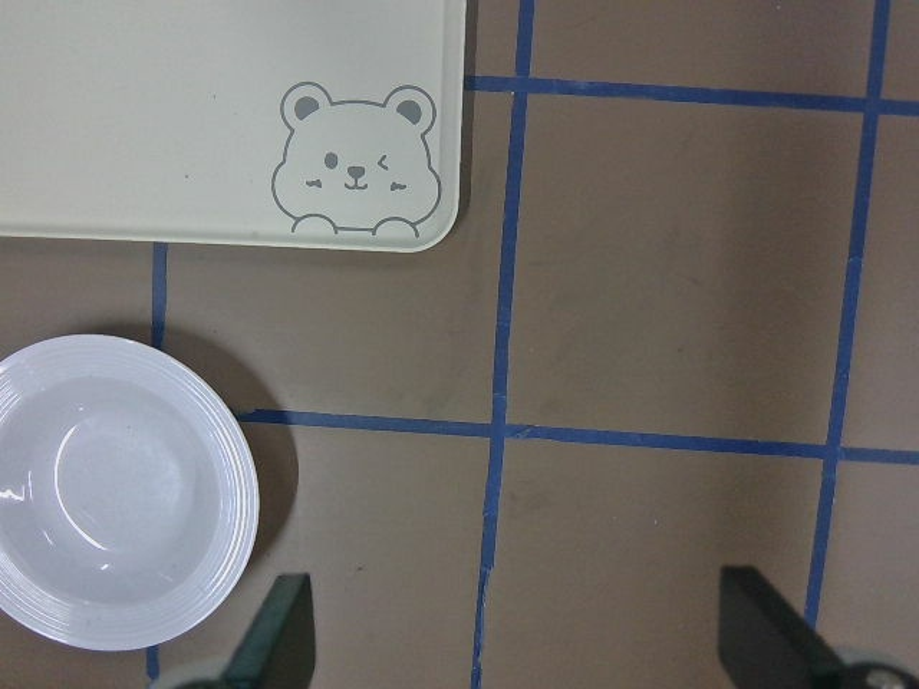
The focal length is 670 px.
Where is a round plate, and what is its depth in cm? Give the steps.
Pixel: (129, 487)
Opposite edges: (129, 342), (129, 648)
Span in the image = 648 - 342 = 306 px
Real span ≈ 21.6 cm
Depth = focal length · real span / span in the image = 670 · 21.6 / 306 = 47.3 cm
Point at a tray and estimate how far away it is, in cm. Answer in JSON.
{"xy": [282, 122], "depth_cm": 45.2}
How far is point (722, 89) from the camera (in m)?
0.45
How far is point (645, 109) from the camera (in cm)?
44.8
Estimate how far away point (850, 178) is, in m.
0.45
